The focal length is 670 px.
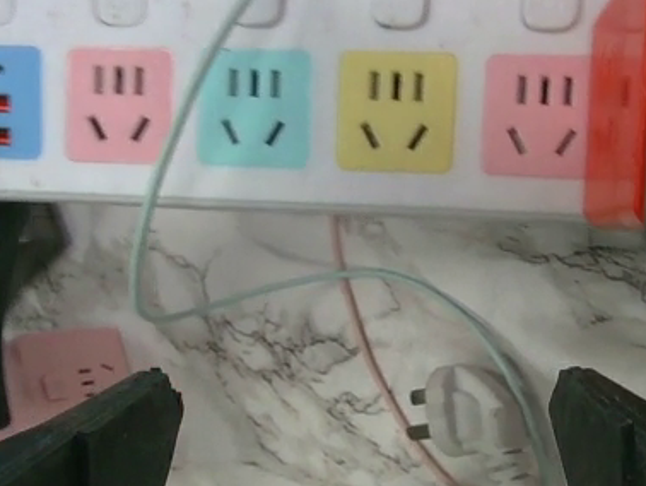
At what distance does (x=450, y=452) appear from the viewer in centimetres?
23.9

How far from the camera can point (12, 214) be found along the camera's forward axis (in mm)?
253

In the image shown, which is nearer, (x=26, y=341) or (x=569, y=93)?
(x=569, y=93)

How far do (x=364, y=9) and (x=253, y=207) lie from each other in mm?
65

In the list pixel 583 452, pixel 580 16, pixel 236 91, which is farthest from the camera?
pixel 236 91

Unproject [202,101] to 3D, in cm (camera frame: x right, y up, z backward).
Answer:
(-3.5, 4.1, -20.5)

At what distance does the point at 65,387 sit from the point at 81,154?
0.537ft

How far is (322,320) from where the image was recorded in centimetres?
30.5

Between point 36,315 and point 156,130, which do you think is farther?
point 36,315

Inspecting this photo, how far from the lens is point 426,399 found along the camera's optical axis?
247 millimetres

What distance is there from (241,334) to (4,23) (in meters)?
0.17

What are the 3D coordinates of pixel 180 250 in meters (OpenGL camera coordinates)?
(-0.072, -0.005, -0.354)

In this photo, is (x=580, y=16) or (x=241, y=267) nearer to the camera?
(x=580, y=16)

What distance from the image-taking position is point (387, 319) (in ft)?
0.94

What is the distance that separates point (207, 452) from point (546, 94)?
24.5 centimetres

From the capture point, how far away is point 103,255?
386 mm

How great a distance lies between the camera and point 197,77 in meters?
0.20

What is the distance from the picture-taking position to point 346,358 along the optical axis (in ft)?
0.97

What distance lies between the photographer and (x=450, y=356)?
0.884 feet

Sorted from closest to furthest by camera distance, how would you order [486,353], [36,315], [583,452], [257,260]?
[583,452] → [486,353] → [257,260] → [36,315]

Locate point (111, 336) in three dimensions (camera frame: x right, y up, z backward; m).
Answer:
(-0.113, -0.051, -0.372)

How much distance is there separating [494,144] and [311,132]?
53 millimetres

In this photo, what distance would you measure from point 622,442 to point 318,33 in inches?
5.59
